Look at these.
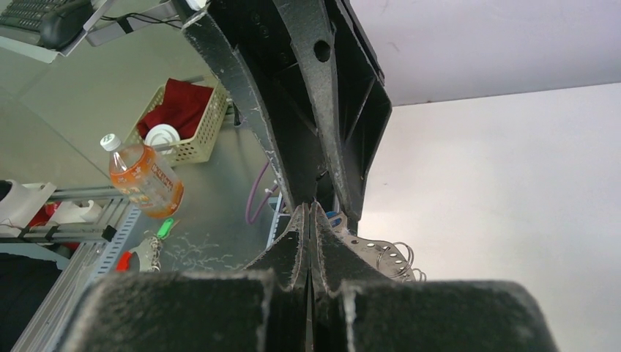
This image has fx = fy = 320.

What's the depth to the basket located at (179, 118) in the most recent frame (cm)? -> Roughly 84.3 cm
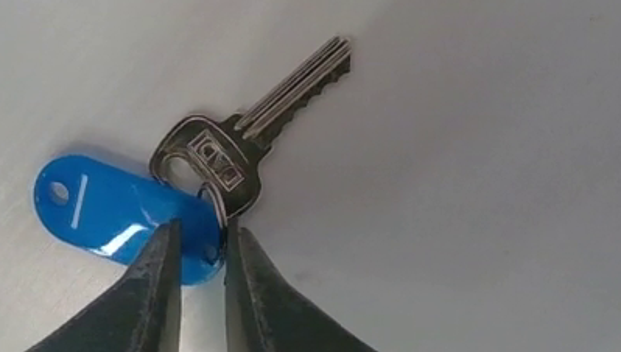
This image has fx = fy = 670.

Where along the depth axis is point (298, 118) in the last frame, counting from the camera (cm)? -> Roughly 15.3 cm
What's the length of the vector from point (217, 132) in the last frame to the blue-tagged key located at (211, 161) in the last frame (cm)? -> Roughly 0.7 cm
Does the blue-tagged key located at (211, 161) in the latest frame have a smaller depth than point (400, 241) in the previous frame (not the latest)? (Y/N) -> Y
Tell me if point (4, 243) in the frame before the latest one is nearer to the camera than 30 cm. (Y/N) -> N
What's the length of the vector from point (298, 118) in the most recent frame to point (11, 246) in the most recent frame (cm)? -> Roughly 7.9 cm
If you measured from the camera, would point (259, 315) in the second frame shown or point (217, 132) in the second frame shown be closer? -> Point (259, 315) in the second frame shown
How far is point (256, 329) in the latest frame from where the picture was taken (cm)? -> Roughly 8.9 cm
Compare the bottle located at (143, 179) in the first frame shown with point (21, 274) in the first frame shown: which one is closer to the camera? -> The bottle located at (143, 179) in the first frame shown
